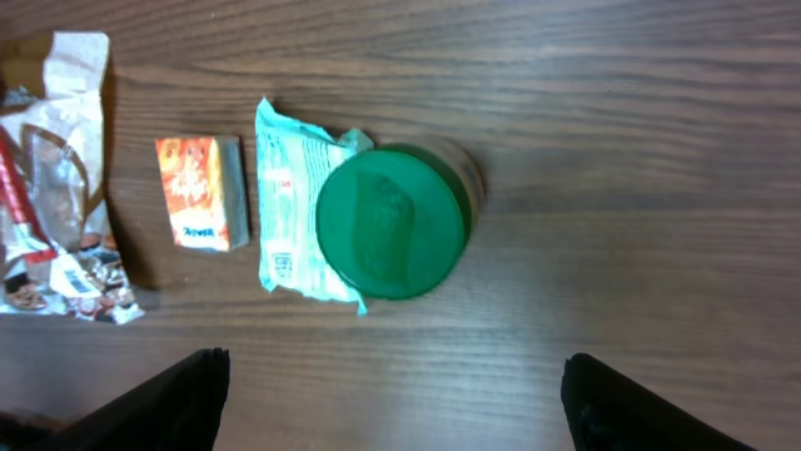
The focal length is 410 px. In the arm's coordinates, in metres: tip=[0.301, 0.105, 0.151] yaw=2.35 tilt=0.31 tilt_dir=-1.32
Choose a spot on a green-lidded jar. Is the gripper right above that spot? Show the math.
Green-lidded jar: pixel (402, 194)
Where the gripper would land: (448, 260)
Error right in the image ≈ -0.020 m
Error up in the image ≈ 0.027 m
Image right, in the arm's axes = (cos(yaw), sin(yaw)) = (cos(2.35), sin(2.35)) = (-0.703, 0.711)
Image up, in the arm's axes = (-sin(yaw), cos(yaw)) = (-0.711, -0.703)
Move = error right × image right + error up × image up = -0.020 × (-0.703, 0.711) + 0.027 × (-0.711, -0.703) = (-0.005, -0.033) m
New position = tip + move = (0.301, 0.105) + (-0.005, -0.033) = (0.296, 0.072) m
Distance to move = √((-0.005)² + (-0.033)²) = 0.033 m
Lined up (within 0.02 m)? 0.033 ≥ 0.02, so no
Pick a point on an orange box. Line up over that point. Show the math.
Orange box: pixel (198, 158)
Where the gripper would land: (448, 260)
Error right in the image ≈ -0.168 m
Error up in the image ≈ 0.030 m
Image right, in the arm's axes = (cos(yaw), sin(yaw)) = (cos(2.35), sin(2.35)) = (-0.703, 0.711)
Image up, in the arm's axes = (-sin(yaw), cos(yaw)) = (-0.711, -0.703)
Move = error right × image right + error up × image up = -0.168 × (-0.703, 0.711) + 0.030 × (-0.711, -0.703) = (0.097, -0.141) m
New position = tip + move = (0.301, 0.105) + (0.097, -0.141) = (0.398, -0.036) m
Distance to move = √(0.097² + (-0.141)²) = 0.171 m
Lined up already (within 0.02 m)? 0.171 ≥ 0.02, so no
